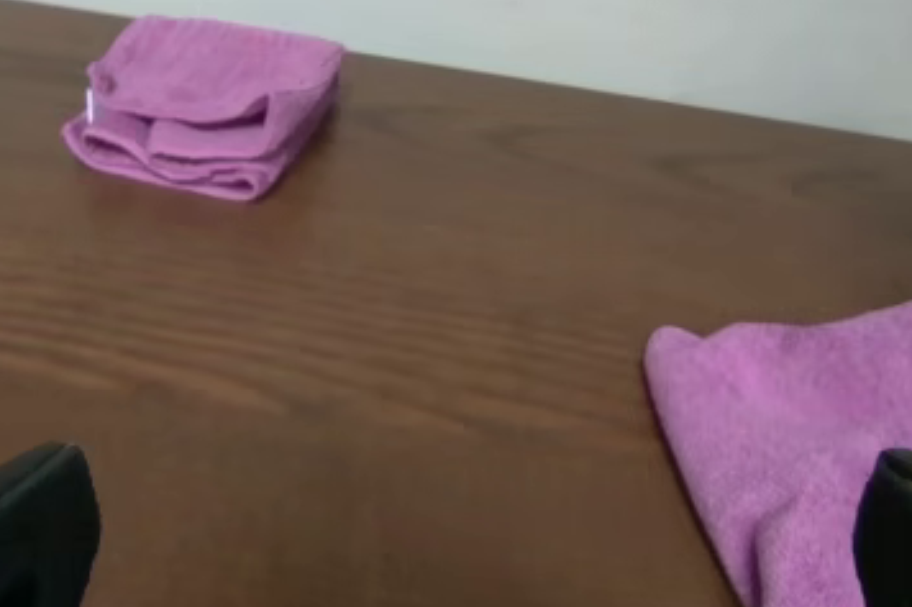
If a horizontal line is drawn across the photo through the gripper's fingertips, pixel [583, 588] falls below it.
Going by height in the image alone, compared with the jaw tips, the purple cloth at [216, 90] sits higher.
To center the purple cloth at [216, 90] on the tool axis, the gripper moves 13.8 cm left and 7.5 cm down.
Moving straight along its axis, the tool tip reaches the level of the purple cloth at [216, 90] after 35.9 cm.
